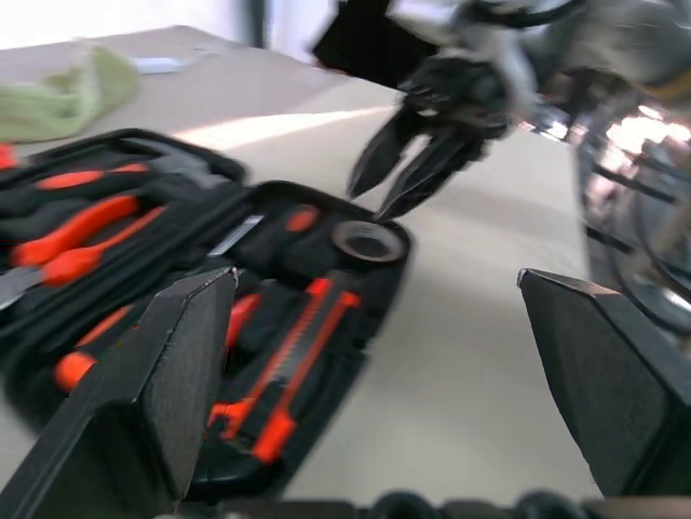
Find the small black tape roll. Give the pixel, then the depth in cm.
(369, 241), 29.8 cm
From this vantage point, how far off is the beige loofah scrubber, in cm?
This image doesn't seem to have a beige loofah scrubber in it.
